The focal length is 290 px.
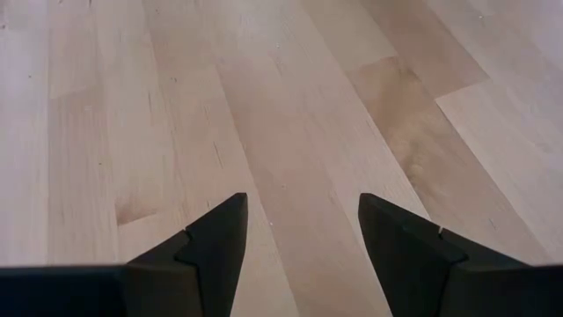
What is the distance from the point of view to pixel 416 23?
0.238m

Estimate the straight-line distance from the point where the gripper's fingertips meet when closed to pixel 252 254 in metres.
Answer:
0.081

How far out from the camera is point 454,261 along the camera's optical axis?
2.32 inches

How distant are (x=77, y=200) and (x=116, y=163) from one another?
35 mm

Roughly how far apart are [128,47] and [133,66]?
2.5cm

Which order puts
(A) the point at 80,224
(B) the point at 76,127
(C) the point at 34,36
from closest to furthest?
(A) the point at 80,224 → (B) the point at 76,127 → (C) the point at 34,36

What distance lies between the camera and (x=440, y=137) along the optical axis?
0.635 feet

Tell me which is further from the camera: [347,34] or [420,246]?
[347,34]

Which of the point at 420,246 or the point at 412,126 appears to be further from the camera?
the point at 412,126

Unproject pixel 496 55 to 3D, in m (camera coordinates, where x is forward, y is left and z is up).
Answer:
(0.218, -0.166, 0.078)

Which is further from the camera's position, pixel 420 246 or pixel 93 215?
pixel 93 215

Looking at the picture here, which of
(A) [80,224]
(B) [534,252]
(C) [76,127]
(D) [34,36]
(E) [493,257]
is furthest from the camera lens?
(D) [34,36]

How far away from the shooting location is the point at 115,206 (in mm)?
194

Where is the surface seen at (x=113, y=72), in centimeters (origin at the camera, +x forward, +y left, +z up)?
(24.6, 14.5, 7.3)

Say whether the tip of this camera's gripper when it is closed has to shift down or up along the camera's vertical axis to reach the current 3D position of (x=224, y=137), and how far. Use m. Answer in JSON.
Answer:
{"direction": "up", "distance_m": 0.032}

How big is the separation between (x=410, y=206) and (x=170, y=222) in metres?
0.153

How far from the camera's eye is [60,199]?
0.655 feet

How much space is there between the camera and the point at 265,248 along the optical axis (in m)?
0.174

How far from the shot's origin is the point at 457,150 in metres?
0.189

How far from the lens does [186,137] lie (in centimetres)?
21.2

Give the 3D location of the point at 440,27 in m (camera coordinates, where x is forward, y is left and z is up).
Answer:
(0.234, -0.132, 0.106)

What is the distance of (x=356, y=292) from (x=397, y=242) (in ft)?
0.316

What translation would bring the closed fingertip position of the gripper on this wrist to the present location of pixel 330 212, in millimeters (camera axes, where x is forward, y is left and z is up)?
(70, -21, -16)

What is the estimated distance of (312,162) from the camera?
0.195 metres

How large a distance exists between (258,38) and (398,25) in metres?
0.119

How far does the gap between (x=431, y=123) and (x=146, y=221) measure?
205 mm

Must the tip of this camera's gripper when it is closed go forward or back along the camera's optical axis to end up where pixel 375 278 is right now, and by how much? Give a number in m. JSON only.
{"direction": "forward", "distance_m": 0.053}
